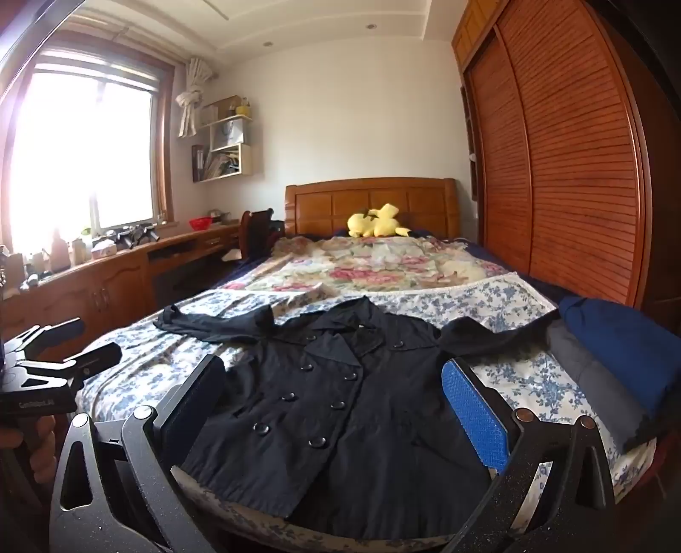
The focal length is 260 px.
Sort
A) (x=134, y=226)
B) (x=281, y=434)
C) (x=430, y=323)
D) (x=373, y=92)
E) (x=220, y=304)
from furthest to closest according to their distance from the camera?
(x=373, y=92) > (x=134, y=226) > (x=220, y=304) > (x=430, y=323) > (x=281, y=434)

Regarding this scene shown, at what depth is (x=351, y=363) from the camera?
53.9 centimetres

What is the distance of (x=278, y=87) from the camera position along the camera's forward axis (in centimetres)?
194.4

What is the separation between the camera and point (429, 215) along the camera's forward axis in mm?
1973

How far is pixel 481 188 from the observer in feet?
5.057

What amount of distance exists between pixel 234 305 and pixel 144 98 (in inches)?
84.77

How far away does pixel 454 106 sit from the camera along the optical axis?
1732mm

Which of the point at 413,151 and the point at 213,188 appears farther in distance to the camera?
the point at 213,188

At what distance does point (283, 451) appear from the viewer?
29.9cm

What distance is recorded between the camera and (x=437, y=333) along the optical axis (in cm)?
59.5

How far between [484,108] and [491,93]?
0.561ft

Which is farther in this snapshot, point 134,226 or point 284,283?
point 134,226

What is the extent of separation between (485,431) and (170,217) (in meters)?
2.356

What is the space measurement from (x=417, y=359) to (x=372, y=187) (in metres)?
1.804

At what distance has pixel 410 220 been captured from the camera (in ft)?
6.571

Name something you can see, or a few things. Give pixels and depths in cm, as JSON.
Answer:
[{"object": "black double-breasted coat", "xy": [324, 383], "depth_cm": 47.6}, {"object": "bed", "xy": [532, 374], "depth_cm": 39.1}]

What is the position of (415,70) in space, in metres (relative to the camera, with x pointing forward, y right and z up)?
(1.685, 0.733, 1.889)

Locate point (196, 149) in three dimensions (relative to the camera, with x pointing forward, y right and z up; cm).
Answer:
(199.2, -129.5, 124.6)
